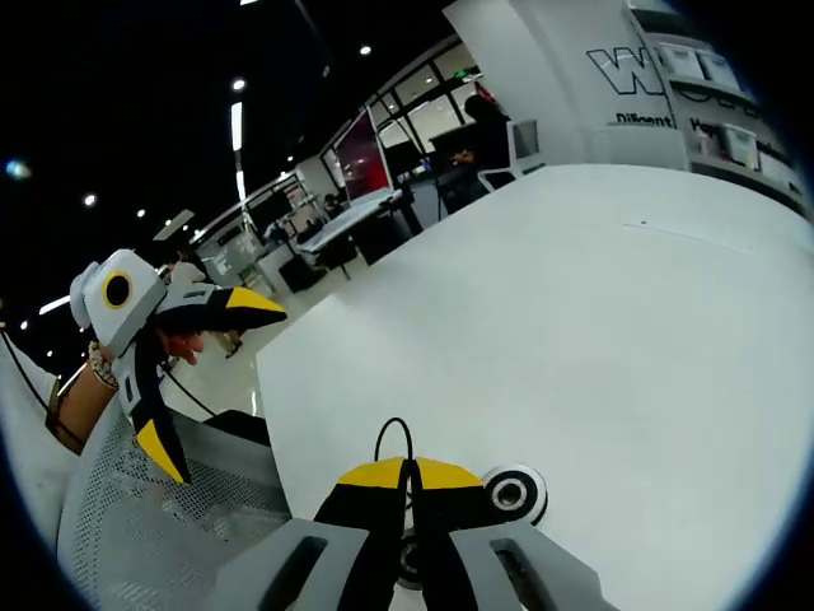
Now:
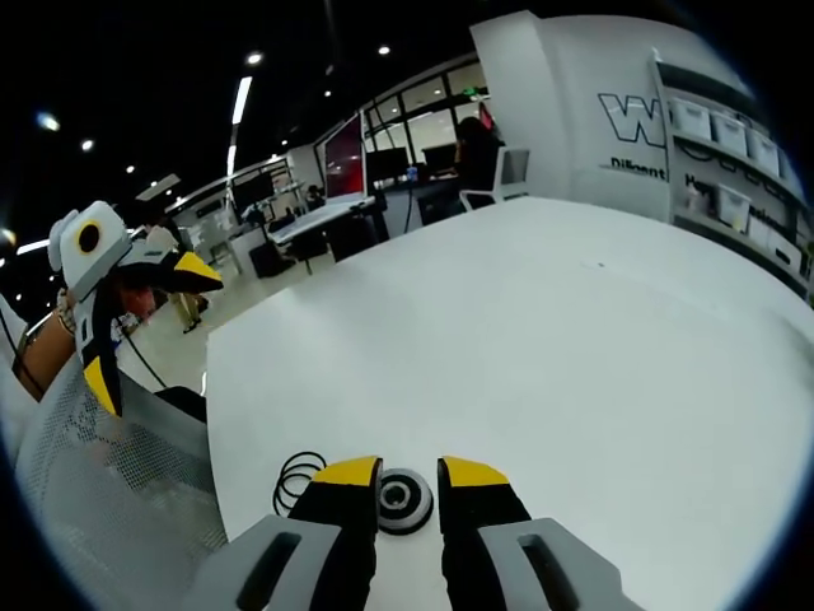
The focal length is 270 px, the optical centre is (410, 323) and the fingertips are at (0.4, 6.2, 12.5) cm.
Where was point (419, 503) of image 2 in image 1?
[535, 501]
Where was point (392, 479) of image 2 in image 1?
[505, 476]
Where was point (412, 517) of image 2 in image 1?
[530, 516]
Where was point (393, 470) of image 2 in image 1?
[504, 466]
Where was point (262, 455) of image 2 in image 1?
[329, 466]
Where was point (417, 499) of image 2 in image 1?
[534, 497]
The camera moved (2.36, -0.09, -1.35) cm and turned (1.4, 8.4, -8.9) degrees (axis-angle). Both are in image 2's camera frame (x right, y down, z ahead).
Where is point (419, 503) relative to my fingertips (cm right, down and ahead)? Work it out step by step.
In image 1: (535, 501)
Lens distortion: too large to triangulate
Depth ≈ 13.5 cm
Right of the camera ≈ 0.5 cm
Down from the camera ≈ 10.7 cm
Offset = (right, down, depth) − fingertips = (0.5, 10.7, 13.5) − (0.4, 6.2, 12.5) = (0.1, 4.5, 1.0) cm
Is that point where the fingertips would close? no
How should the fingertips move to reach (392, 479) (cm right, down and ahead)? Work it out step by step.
In image 1: (505, 476)
Lens distortion: too large to triangulate
Depth ≈ 15.0 cm
Right of the camera ≈ -1.1 cm
Down from the camera ≈ 9.8 cm
Offset = (right, down, depth) − fingertips = (-1.1, 9.8, 15.0) − (0.4, 6.2, 12.5) = (-1.5, 3.6, 2.5) cm
Is that point where the fingertips would close? no
